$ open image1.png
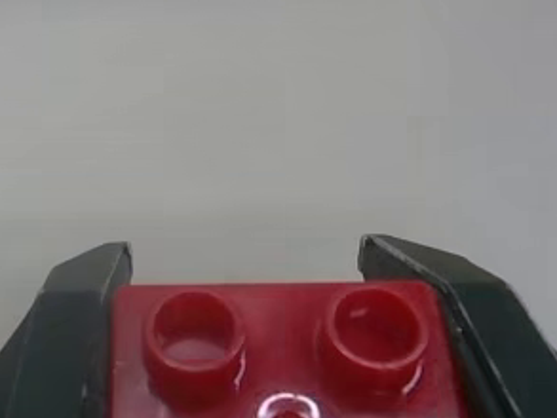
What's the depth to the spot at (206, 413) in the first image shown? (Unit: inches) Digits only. 2.7
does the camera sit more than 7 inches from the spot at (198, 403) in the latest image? no
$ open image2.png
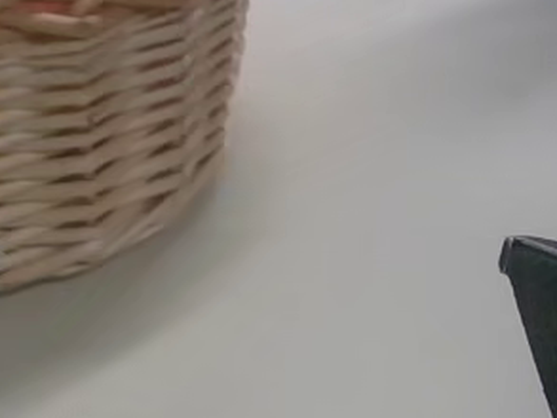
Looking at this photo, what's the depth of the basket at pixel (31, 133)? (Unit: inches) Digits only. 7.0
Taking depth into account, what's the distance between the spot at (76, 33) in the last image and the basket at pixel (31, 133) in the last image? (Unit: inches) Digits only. 1.2
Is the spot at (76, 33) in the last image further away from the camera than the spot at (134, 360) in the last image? no
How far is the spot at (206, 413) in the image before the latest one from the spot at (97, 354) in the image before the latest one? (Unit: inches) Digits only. 0.5
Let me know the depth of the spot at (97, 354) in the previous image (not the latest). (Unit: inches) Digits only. 2.7
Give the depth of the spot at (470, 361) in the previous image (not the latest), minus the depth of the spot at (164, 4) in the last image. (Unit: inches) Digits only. -4.2
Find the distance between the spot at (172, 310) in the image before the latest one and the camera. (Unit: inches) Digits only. 2.8
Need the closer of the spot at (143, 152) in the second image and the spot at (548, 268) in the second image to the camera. spot at (548, 268) in the second image
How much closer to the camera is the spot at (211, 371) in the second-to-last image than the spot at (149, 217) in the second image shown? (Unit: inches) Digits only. 6.4
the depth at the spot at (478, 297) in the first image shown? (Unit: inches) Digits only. 3.1
